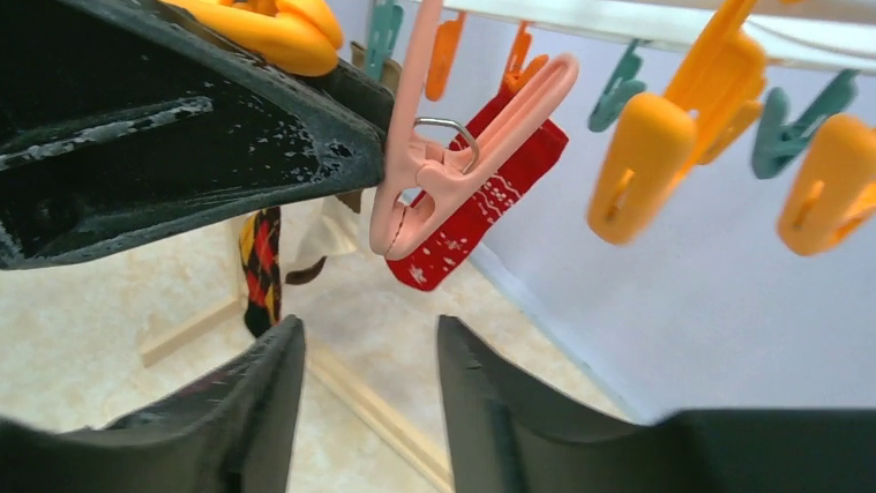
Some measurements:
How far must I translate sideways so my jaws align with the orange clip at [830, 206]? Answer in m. 0.126 metres right
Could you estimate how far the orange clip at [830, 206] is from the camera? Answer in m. 0.136 metres
